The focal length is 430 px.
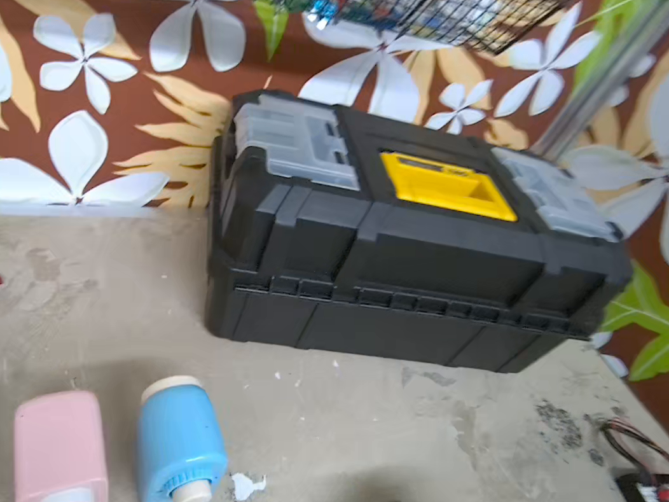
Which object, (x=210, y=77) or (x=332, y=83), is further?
(x=332, y=83)

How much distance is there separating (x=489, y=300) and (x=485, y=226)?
0.08 m

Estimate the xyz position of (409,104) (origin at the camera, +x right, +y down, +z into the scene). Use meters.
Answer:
(0.093, -0.187, 0.638)

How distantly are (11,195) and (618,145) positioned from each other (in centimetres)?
85.3

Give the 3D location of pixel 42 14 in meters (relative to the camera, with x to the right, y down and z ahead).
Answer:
(-0.276, -0.209, 0.372)

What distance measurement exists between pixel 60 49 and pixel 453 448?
1.800 ft

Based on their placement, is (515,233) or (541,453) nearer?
(515,233)

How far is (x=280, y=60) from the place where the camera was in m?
0.51

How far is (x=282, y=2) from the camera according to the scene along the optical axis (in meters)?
0.33

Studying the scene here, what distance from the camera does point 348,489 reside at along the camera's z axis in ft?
1.24

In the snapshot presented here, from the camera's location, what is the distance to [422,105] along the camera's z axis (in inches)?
25.52

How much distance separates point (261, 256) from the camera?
1.159 feet

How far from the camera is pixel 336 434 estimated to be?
1.346 feet

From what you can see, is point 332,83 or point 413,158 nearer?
point 413,158

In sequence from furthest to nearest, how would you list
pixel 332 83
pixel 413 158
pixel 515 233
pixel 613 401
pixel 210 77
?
pixel 613 401
pixel 332 83
pixel 210 77
pixel 413 158
pixel 515 233

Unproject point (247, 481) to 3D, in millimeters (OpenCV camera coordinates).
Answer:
(-75, 184, 344)

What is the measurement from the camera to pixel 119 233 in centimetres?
47.3

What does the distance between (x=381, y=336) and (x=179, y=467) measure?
259mm

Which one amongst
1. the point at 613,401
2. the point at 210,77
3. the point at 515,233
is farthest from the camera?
the point at 613,401

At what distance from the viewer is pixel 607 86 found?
0.74m

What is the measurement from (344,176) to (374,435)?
0.781ft

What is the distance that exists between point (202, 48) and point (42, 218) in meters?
0.26

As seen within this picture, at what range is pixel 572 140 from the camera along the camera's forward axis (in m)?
0.80
